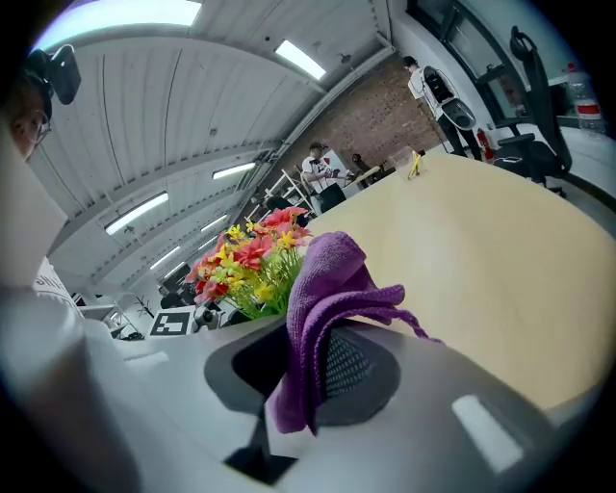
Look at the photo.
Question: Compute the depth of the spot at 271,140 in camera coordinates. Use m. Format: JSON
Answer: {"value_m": 3.66}

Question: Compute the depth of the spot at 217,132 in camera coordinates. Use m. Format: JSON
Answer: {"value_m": 2.07}

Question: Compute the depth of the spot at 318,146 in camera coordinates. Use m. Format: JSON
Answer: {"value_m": 2.05}

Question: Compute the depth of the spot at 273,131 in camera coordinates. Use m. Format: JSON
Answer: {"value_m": 3.31}

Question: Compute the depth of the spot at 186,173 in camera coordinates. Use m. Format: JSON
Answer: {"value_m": 2.20}

